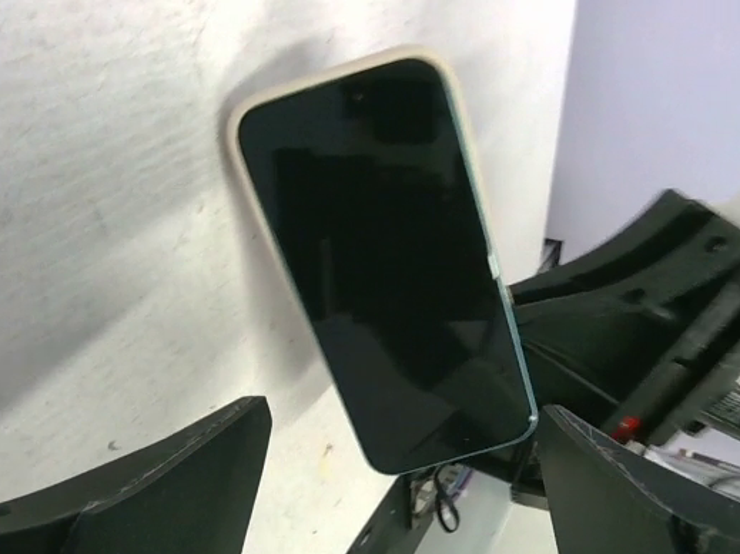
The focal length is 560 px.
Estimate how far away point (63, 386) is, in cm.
15.5
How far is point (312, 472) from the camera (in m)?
0.303
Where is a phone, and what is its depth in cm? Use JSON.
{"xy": [352, 155], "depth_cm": 18.3}
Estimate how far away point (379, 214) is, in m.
0.191
